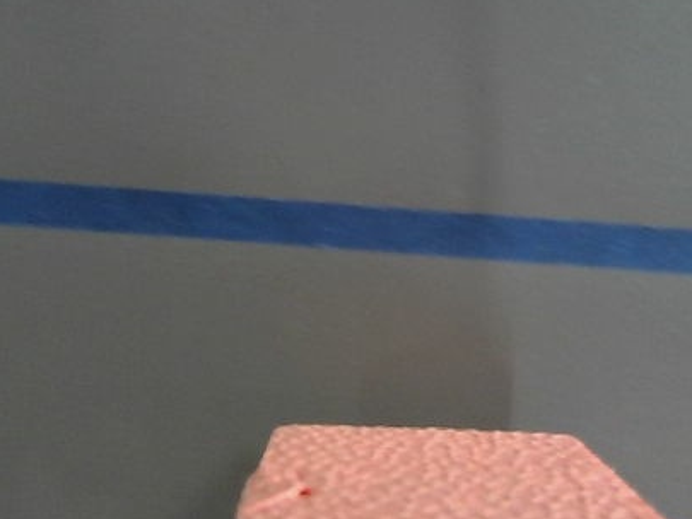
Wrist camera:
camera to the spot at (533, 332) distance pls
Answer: about 7.1 inches
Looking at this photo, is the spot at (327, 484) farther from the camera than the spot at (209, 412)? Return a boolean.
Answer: false
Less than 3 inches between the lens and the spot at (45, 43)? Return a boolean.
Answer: false
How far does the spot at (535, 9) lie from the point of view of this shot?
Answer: about 6.9 inches
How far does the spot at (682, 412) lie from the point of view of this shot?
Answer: about 7.0 inches
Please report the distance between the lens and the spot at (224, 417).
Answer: about 7.3 inches
